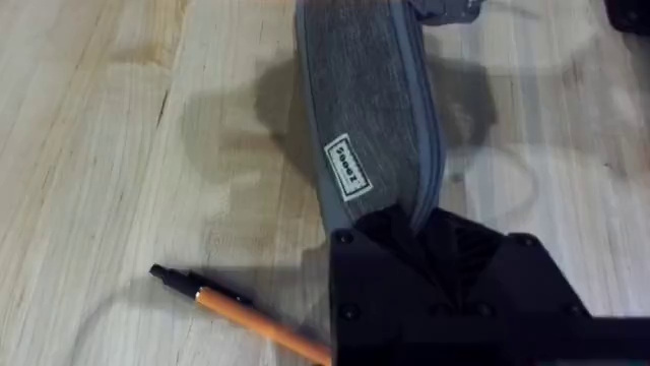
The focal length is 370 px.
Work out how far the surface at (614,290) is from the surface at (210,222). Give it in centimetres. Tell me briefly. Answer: Measured in 3D, the distance from the surface at (614,290) to the surface at (210,222) is 28.8 cm.
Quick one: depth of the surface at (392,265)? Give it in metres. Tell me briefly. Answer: In this image, the depth of the surface at (392,265) is roughly 0.129 m.
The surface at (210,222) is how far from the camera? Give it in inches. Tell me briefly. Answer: The camera is separated from the surface at (210,222) by 9.6 in.
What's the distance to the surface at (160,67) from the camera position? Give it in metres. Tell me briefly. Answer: The camera is separated from the surface at (160,67) by 0.275 m.
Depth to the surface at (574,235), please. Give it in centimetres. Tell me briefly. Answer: The surface at (574,235) appears at a camera distance of 27.4 cm.
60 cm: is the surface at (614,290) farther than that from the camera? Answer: No.
